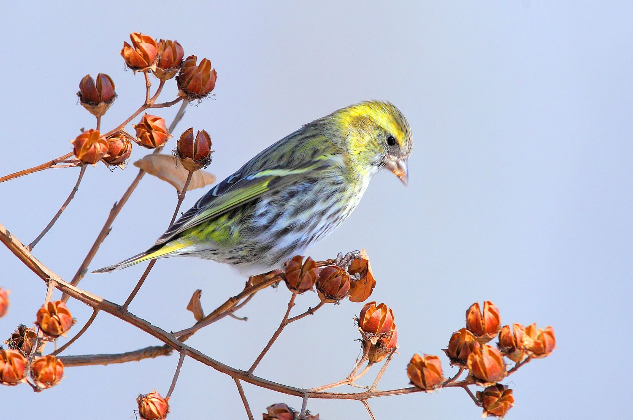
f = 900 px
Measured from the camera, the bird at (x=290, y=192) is 13.2 inches away.
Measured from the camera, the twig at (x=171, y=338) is 9.4 inches away.
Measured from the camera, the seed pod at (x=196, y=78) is 10.2 inches away.
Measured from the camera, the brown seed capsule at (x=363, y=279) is 10.5 inches away.
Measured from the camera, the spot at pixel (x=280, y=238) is 12.8 inches away.
